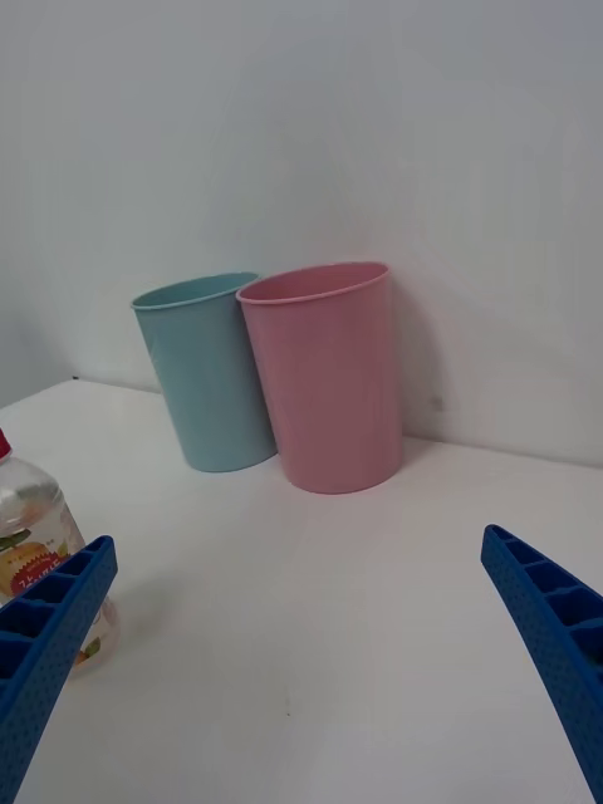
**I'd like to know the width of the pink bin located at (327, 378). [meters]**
0.146 meters

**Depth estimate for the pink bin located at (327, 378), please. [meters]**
0.487 meters

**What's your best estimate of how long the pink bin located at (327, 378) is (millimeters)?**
267 millimeters

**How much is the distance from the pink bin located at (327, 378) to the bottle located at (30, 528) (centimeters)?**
28.3 centimeters

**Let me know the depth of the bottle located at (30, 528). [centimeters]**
33.8 centimeters

